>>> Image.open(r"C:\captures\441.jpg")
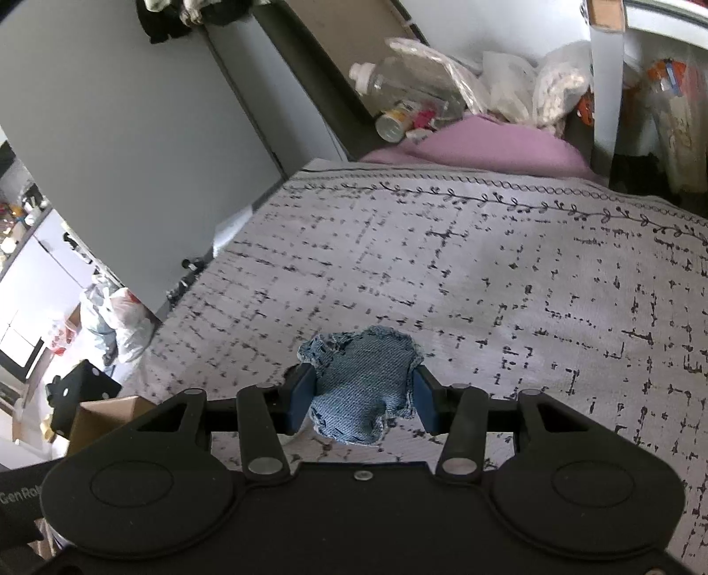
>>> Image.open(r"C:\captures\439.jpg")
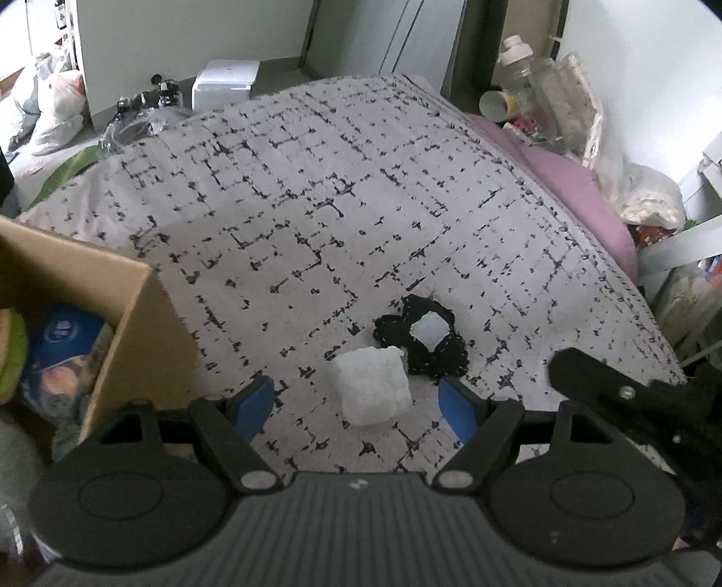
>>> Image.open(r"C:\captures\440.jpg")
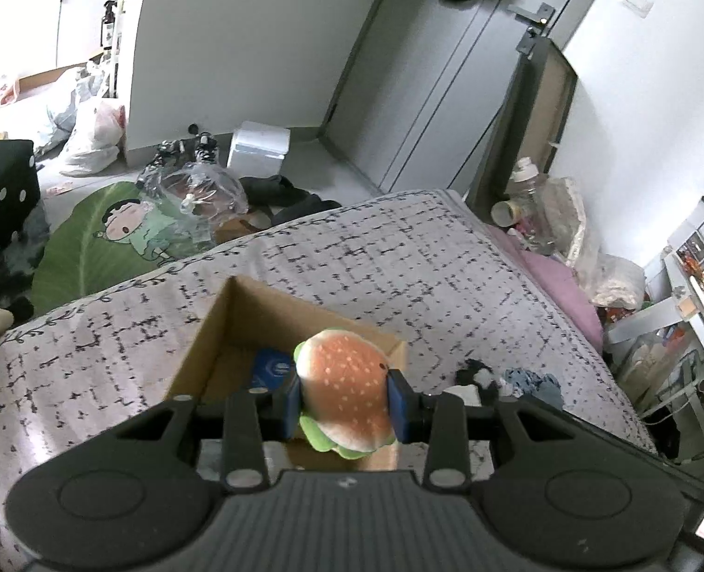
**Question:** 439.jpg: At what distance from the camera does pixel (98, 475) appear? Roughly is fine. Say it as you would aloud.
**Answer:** Two inches

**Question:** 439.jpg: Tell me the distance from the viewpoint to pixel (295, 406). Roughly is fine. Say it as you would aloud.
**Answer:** Seven inches

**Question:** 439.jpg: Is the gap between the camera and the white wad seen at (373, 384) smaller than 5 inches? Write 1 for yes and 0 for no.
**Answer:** 0

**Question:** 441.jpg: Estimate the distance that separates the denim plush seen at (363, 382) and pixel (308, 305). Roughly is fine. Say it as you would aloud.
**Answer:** Nine inches

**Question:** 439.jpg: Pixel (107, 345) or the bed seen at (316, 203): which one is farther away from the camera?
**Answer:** The bed seen at (316, 203)

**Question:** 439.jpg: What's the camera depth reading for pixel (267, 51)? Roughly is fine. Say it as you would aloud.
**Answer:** Forty inches

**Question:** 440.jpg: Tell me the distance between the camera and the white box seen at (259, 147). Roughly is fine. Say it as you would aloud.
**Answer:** Forty-three inches

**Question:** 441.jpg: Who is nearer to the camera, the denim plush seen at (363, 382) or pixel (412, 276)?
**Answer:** The denim plush seen at (363, 382)

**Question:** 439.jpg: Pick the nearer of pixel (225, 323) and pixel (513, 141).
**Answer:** Pixel (225, 323)

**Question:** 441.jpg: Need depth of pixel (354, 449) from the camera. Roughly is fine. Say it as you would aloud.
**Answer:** Nine inches

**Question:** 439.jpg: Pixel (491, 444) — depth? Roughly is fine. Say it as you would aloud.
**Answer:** Three inches

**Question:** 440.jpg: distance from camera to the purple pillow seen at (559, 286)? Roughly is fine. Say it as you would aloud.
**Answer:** Twenty-four inches

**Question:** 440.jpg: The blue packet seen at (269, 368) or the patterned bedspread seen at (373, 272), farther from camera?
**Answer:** The patterned bedspread

